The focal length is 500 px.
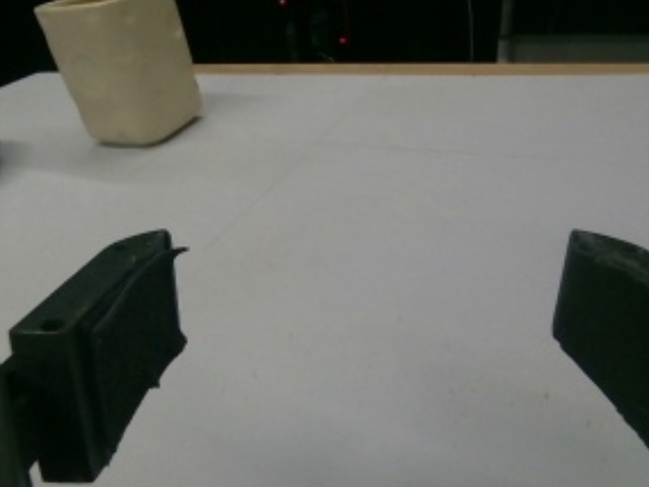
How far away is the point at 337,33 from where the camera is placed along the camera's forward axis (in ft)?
6.312

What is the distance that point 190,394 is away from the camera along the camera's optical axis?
18.8 cm

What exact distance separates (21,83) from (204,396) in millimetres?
644

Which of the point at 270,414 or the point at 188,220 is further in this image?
the point at 188,220

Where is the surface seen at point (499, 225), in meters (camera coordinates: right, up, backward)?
(0.087, 0.009, -0.247)

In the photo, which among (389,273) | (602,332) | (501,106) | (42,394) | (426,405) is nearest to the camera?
(42,394)

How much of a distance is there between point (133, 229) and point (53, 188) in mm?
111

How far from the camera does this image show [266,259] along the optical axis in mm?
252

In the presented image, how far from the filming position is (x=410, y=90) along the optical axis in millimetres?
421

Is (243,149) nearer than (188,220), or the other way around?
(188,220)

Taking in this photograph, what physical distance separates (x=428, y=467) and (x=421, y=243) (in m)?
0.116

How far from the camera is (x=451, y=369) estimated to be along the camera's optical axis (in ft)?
0.596

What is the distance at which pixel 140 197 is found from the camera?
32.7 cm

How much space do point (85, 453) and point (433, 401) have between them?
0.416 ft

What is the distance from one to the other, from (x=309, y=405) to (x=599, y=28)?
1.604 meters

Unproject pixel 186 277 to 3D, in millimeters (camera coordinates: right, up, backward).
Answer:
(-69, -17, -248)

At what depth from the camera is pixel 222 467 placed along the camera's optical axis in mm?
162

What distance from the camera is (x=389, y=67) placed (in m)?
0.530

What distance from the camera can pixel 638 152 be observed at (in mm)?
288

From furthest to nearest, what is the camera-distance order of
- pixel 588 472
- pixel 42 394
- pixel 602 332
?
pixel 588 472, pixel 602 332, pixel 42 394

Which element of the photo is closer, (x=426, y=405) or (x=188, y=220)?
(x=426, y=405)

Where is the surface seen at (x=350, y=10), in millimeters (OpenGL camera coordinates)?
(98, 861, -1829)

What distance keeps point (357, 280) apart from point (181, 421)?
0.096 meters
